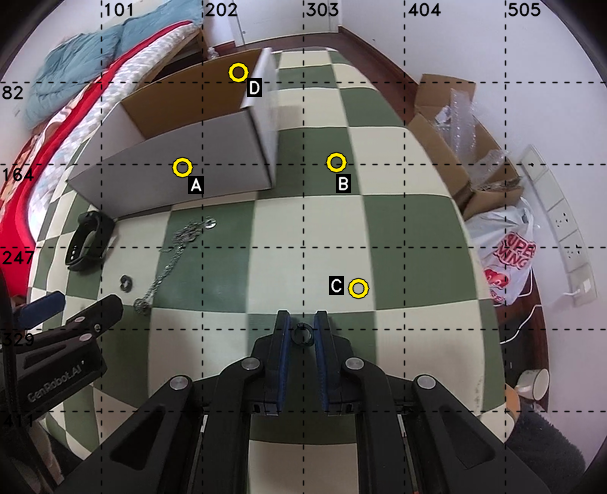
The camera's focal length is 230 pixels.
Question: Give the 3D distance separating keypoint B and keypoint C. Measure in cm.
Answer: about 10.0 centimeters

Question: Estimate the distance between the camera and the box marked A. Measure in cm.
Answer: about 13.6 centimeters

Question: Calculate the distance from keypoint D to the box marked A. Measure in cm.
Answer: about 12.2 centimeters

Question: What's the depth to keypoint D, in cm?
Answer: about 16.6 centimeters

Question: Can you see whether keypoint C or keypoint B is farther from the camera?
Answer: keypoint B

